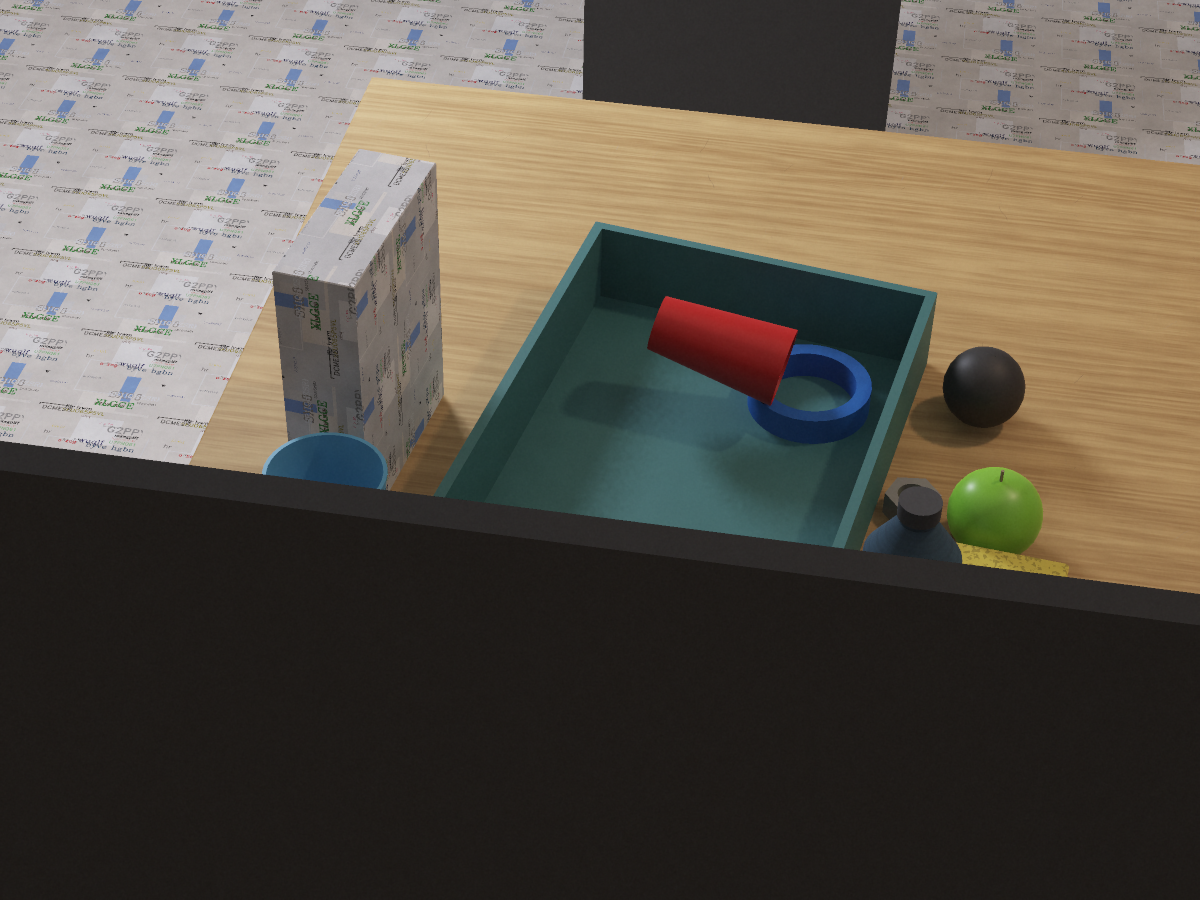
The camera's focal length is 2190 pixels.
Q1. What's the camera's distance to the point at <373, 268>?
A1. about 5.2 feet

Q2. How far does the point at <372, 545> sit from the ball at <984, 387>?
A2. about 2.8 feet

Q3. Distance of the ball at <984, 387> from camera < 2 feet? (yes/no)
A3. no

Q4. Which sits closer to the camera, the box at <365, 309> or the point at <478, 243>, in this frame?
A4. the box at <365, 309>

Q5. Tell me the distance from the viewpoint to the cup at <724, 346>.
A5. about 5.7 feet

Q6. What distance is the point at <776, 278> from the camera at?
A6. about 6.1 feet

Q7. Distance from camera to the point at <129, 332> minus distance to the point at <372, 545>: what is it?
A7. about 7.3 feet

